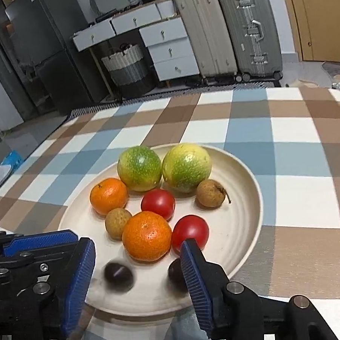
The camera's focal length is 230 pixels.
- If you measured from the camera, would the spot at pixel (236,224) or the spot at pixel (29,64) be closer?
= spot at pixel (236,224)
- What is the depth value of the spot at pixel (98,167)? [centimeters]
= 34.7
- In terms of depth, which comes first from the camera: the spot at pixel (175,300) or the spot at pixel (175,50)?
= spot at pixel (175,300)
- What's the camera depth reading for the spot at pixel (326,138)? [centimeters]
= 25.3
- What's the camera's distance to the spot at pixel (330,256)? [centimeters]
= 14.6
